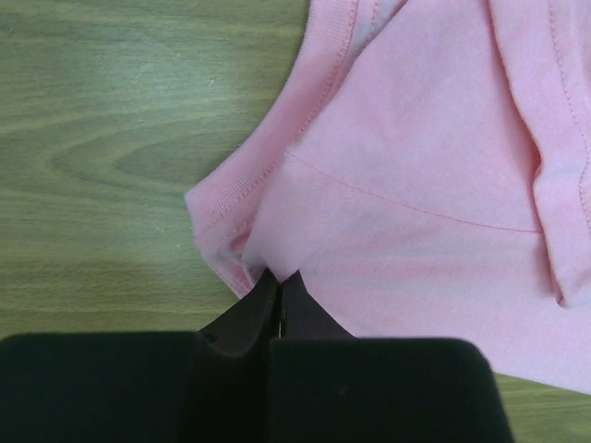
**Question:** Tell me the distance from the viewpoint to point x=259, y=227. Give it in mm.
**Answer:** Maybe 145 millimetres.

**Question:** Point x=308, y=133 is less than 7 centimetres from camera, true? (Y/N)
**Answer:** N

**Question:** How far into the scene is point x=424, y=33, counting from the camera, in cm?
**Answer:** Its depth is about 12.5 centimetres.

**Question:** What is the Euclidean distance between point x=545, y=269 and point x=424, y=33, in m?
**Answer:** My estimate is 0.117 metres.

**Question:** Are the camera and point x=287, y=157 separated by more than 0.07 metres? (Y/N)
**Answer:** Y

